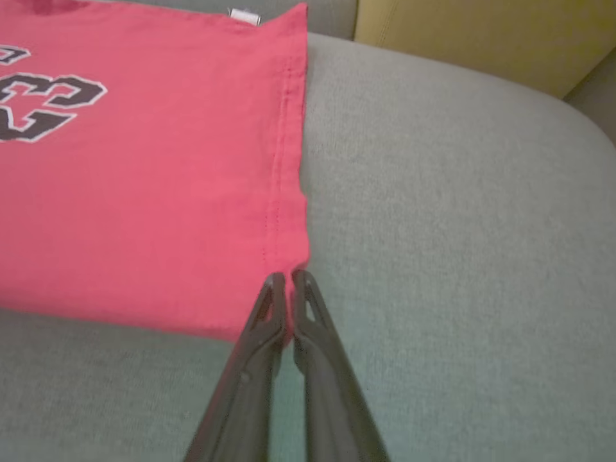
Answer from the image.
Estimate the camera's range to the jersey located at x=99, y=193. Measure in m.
roughly 0.172 m

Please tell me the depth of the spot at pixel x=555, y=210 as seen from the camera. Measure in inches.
roughly 10.3 in

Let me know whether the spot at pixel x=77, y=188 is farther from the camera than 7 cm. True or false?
true

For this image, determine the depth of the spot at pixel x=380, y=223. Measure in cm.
roughly 21.6 cm

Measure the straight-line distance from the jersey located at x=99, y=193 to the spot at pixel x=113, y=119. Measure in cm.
roughly 6.3 cm

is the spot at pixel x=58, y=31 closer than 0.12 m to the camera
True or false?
false

